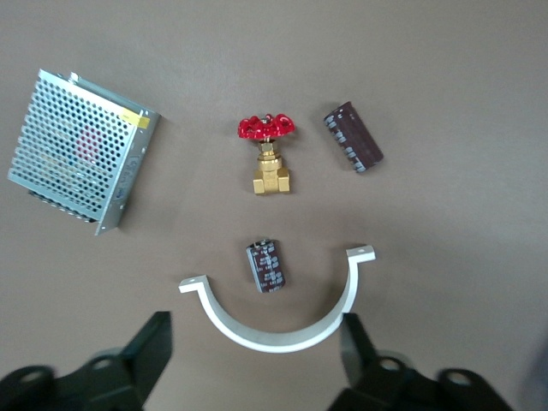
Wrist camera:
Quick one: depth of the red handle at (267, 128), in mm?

286

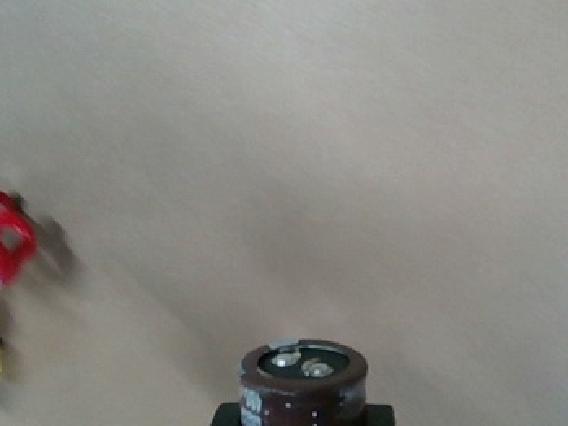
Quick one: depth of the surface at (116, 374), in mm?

224

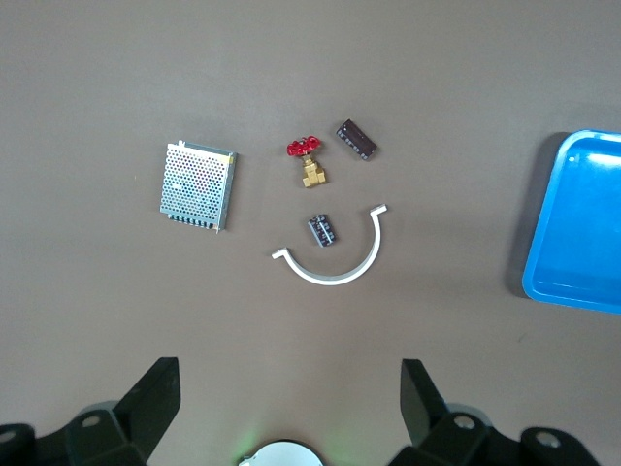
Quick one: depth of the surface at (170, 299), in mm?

670

